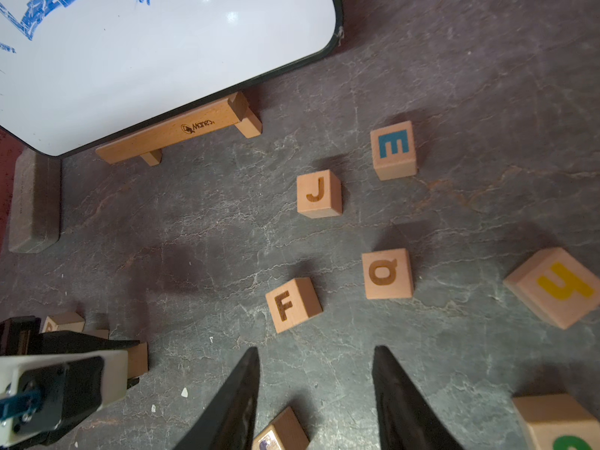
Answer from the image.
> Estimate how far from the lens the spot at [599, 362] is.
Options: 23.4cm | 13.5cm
13.5cm
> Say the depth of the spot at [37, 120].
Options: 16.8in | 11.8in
11.8in
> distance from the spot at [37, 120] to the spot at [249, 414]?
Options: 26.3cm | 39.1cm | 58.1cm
39.1cm
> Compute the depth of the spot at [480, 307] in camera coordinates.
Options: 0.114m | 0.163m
0.163m
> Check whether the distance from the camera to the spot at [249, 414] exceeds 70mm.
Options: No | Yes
Yes
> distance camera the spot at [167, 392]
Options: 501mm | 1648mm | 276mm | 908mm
276mm
